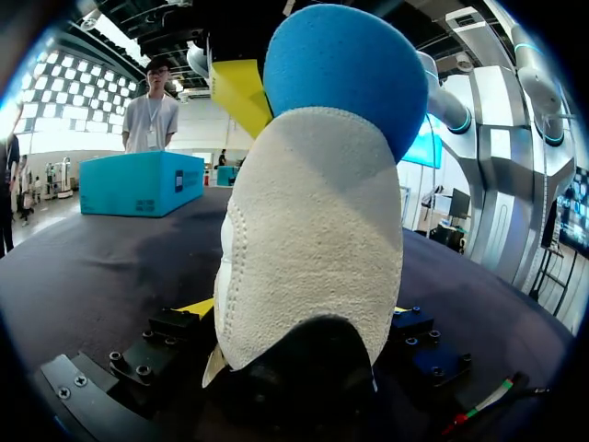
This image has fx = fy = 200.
Question: From the camera's point of view, how much farther is the point at (183, 135) than the point at (234, 244)? Reply in plain English.
Answer: Approximately 520.0 cm.

Question: Depth estimate for the point at (438, 240), please. Reply in plain English.
Answer: Roughly 194.9 cm.

Question: Under 60 cm from the camera, the point at (439, 145)? (Y/N)
Answer: N

Question: How much distance separates the camera from the point at (190, 229)? Reply in plain English.
Answer: Roughly 30.4 cm.

